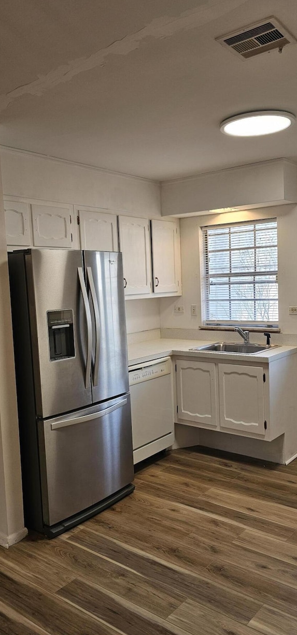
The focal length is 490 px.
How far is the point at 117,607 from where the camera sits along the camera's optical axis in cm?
227

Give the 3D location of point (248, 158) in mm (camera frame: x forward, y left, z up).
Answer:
(3790, -774, 1239)

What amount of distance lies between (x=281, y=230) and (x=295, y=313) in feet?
2.34

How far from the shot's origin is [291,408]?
13.1ft

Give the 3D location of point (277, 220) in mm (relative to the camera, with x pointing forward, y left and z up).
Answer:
(4187, -1107, 836)

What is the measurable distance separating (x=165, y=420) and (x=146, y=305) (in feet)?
4.14

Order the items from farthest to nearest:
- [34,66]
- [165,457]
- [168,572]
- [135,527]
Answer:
[165,457] → [135,527] → [168,572] → [34,66]

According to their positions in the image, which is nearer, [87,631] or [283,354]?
[87,631]

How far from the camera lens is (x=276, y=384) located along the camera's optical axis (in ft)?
12.3

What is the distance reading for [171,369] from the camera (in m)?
4.22

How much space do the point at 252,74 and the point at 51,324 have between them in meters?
1.69

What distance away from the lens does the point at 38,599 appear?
236cm

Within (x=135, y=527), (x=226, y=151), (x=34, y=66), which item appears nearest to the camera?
(x=34, y=66)

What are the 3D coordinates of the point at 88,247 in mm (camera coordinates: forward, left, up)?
(3785, 465, 540)

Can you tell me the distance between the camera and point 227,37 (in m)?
1.83

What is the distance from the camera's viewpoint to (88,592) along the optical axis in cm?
239

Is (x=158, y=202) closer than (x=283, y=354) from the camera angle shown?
No

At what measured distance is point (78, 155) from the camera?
11.5 ft

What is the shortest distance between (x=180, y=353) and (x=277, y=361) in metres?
0.84

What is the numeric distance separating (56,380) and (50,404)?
14cm

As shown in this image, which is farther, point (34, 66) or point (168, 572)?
point (168, 572)

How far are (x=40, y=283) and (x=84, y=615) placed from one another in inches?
67.1

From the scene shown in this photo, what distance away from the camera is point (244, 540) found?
2.81 meters
